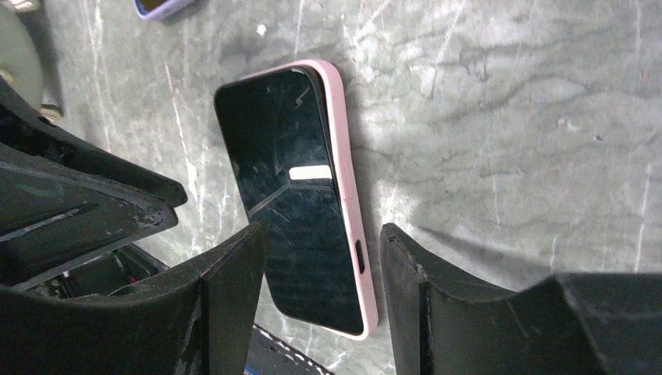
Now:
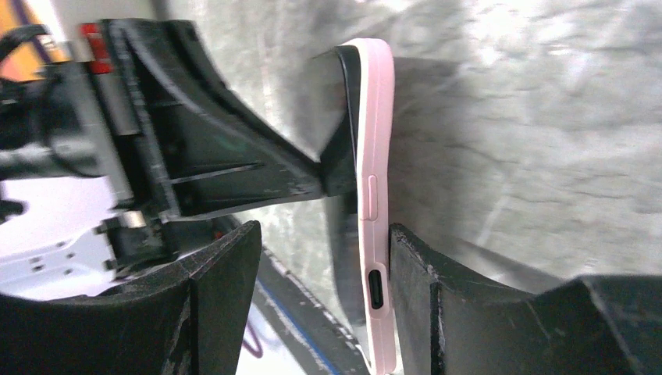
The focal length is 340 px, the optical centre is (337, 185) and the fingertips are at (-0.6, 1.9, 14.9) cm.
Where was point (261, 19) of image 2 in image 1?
[166, 52]
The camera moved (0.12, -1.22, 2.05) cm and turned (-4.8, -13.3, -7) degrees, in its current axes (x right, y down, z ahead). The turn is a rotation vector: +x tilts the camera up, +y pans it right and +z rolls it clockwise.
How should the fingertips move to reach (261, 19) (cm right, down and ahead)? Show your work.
In image 1: (166, 52)
Lens distortion: small
Corrected for the turn = (166, 52) rotated by (4.8, 13.3, 7) degrees = (269, 15)
Shift in x = 269 − 261 = 8 px, too small to triangulate
Depth ≈ 24.2 cm
Right of the camera ≈ -5.5 cm
Down from the camera ≈ -12.0 cm
Offset = (right, down, depth) − fingertips = (-5.5, -12.0, 24.2) − (-0.6, 1.9, 14.9) = (-4.9, -13.9, 9.3) cm
Between the fingers? no
